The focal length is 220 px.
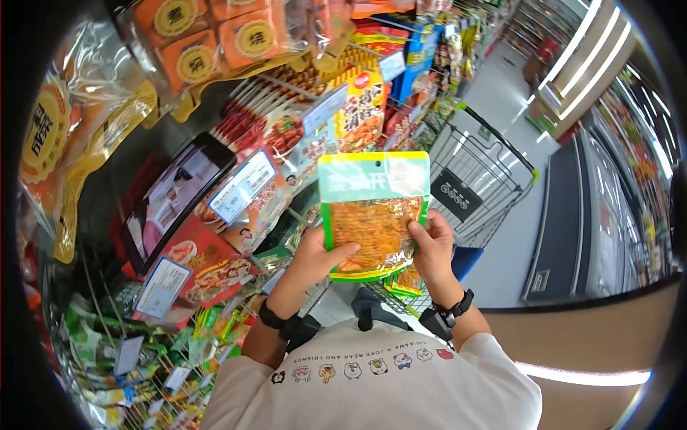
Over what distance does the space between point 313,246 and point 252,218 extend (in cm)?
12.1

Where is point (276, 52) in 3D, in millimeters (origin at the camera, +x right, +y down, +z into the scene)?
(-77, -165, 172)

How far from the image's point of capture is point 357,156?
261mm

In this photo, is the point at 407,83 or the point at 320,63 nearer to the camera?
the point at 320,63

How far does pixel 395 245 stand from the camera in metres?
0.319

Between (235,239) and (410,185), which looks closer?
(410,185)

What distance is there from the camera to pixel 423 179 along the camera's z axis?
0.909 feet

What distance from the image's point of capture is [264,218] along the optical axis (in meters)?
0.364

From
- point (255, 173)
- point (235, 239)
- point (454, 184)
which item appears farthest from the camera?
point (454, 184)

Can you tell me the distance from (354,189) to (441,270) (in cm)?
17.8

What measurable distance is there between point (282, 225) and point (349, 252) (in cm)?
38.9

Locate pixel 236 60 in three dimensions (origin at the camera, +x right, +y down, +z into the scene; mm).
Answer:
(-109, -146, 150)

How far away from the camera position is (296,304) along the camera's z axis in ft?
1.004

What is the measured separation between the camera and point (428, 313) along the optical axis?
0.322 meters

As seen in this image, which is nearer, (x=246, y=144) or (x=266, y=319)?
(x=246, y=144)

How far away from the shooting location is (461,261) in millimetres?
721

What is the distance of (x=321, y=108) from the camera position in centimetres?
23.9

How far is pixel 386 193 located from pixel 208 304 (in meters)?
0.408

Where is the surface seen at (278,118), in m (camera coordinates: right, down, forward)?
(-0.102, -0.133, 0.276)

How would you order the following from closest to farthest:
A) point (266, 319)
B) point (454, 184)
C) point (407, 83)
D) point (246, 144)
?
point (246, 144) < point (266, 319) < point (407, 83) < point (454, 184)

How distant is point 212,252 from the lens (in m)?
0.277

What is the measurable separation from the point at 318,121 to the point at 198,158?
0.147 meters

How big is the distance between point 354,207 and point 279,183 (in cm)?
15.9
